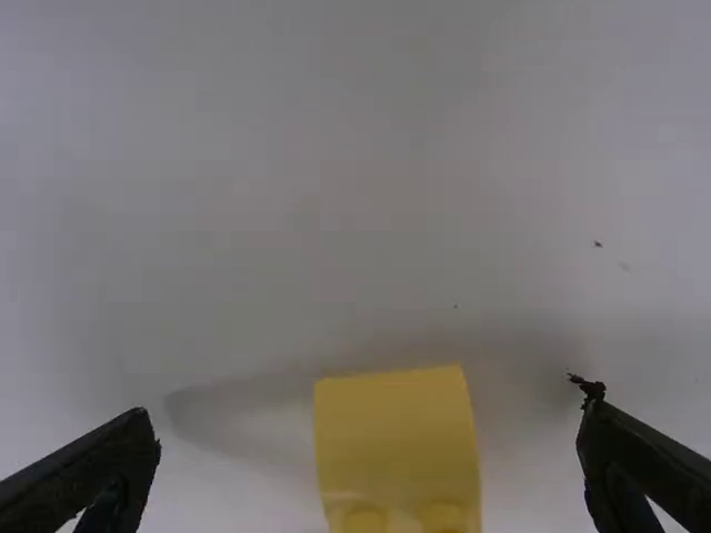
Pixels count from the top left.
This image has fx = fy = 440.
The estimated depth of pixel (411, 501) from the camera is 83mm.
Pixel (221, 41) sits 68mm from the camera.
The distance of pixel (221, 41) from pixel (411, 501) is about 88mm.
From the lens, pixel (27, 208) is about 80mm away.
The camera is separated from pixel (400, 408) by 85mm.
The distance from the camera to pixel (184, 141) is 75mm.
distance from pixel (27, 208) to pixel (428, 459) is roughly 88mm
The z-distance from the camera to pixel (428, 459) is 81mm.
